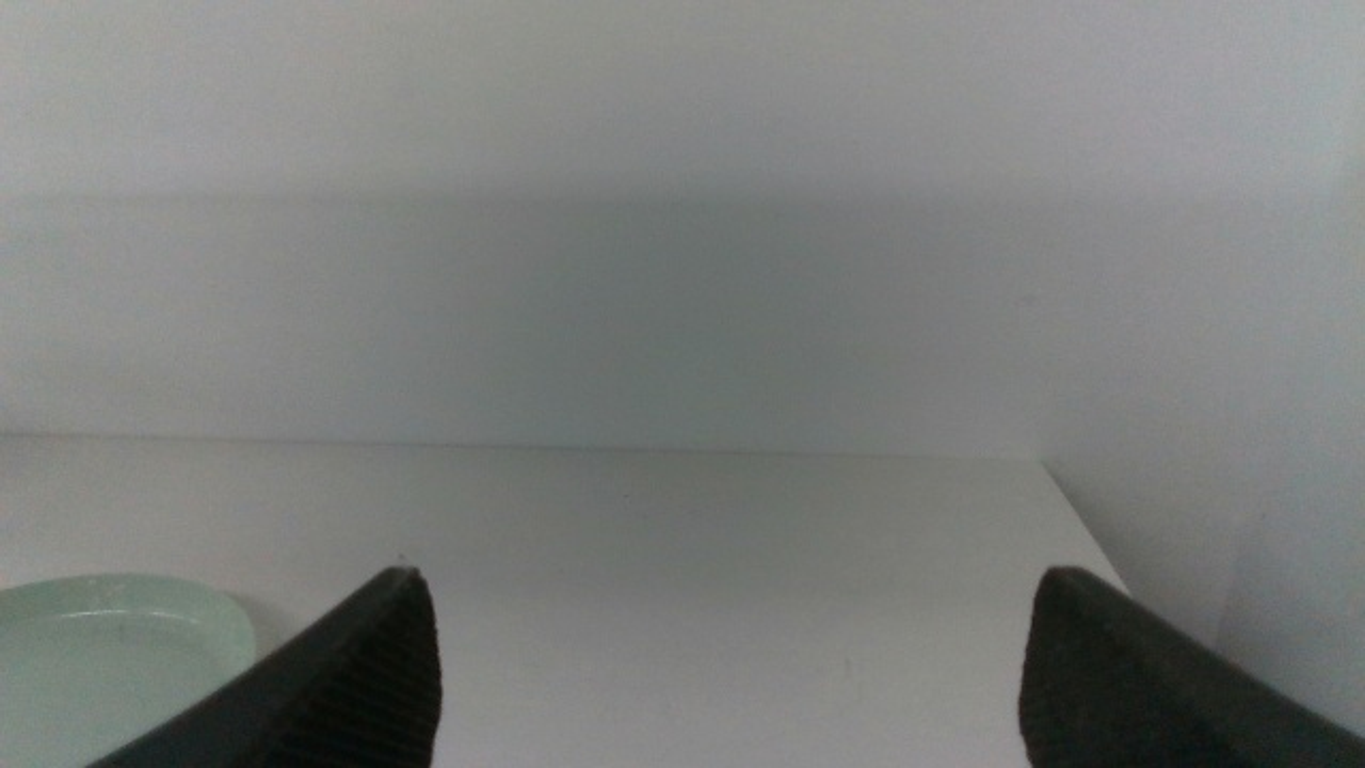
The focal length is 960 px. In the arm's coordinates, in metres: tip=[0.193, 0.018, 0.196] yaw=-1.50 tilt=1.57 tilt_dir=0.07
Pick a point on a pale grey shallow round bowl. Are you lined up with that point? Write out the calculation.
Pale grey shallow round bowl: at (124, 643)
Spot straight below the gripper: below the image
Error right in the image ≈ -0.252 m
Error up in the image ≈ 0.274 m
Image right, in the arm's axes = (cos(yaw), sin(yaw)) = (cos(-1.50), sin(-1.50)) = (0.071, -0.997)
Image up, in the arm's axes = (-sin(yaw), cos(yaw)) = (0.997, 0.071)
Move = error right * image right + error up * image up = -0.252 * (0.071, -0.997) + 0.274 * (0.997, 0.071) = (0.255, 0.271) m
New position = tip + move = (0.193, 0.018) + (0.255, 0.271) = (0.448, 0.289) m
Distance to move = sqrt(0.255^2 + 0.271^2) = 0.372 m
Lined up (within 0.02 m)? 0.372 >= 0.02, so no
